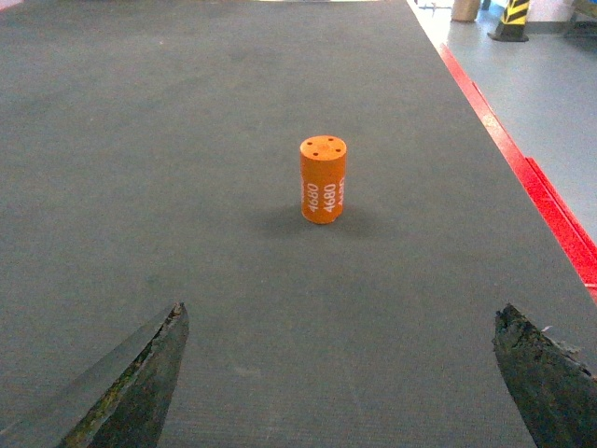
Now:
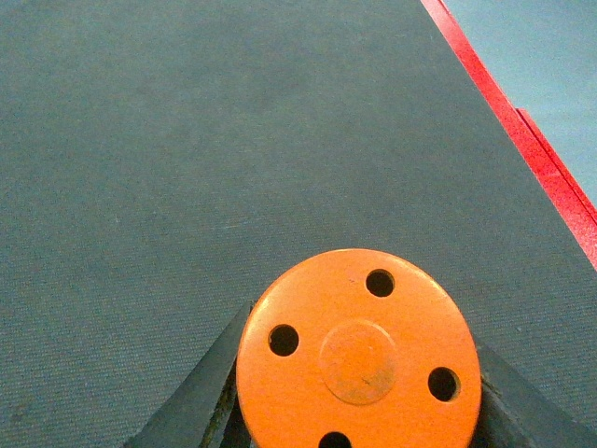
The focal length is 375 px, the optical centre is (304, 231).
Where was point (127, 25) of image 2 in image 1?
[242, 91]
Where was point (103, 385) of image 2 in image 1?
[202, 270]
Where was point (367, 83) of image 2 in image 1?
[406, 132]
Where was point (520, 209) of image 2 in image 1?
[510, 213]
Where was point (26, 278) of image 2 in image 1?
[164, 214]
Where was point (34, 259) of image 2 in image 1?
[170, 206]
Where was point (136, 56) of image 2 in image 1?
[245, 108]
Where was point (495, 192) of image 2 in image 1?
[492, 202]
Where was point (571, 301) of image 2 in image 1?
[537, 269]
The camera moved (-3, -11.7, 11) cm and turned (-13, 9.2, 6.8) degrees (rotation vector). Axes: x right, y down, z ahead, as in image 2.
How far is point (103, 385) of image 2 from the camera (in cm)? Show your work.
Match in image 1: (202, 270)
Lens distortion: small
With the camera's turn undone = (202, 270) rotated by (13, -9.2, -6.8) degrees = (134, 201)
Disparity in y = 201 - 385 = -184 px
Pixels from centre = 201 - 231 = -30 px
Depth = (focal length * move down - pixels from centre * move ahead) / disparity = (375 * (-11.7) - (-30) * 11) / (-184) = (-4387.5 - (-330)) / (-184) = -4057.5 / (-184) = 22.1 cm
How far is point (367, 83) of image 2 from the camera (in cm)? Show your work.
Match in image 1: (406, 132)
Lens distortion: small
With the camera's turn undone = (406, 132) rotated by (13, -9.2, -6.8) degrees = (332, 29)
Disparity in y = 29 - 83 = -54 px
Pixels from centre = 29 - 231 = -202 px
Depth = (focal length * move down - pixels from centre * move ahead) / disparity = (375 * (-11.7) - (-202) * 11) / (-54) = (-4387.5 - (-2222)) / (-54) = -2165.5 / (-54) = 40.1 cm
